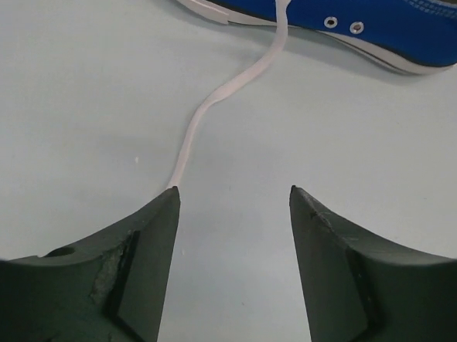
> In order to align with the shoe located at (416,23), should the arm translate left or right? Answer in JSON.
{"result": "right"}
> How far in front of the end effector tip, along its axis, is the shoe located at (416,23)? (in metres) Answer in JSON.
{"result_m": 0.10}
